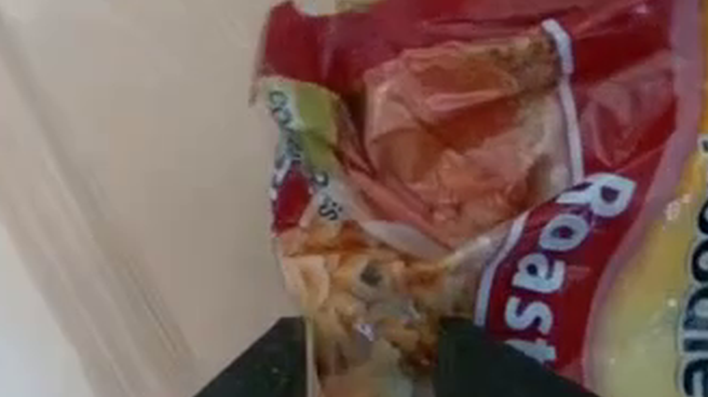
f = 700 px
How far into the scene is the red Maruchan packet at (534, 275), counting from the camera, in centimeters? 9.8 cm
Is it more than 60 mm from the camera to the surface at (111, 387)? Yep
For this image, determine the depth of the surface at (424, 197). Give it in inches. 4.0 in
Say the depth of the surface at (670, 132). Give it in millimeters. 99 mm
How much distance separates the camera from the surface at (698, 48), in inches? 3.9 in
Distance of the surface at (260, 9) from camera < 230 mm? Yep
